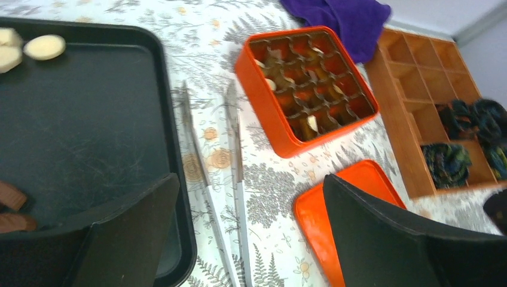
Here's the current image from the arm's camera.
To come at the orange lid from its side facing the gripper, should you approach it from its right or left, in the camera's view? Left.
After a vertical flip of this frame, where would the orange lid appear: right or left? Right.
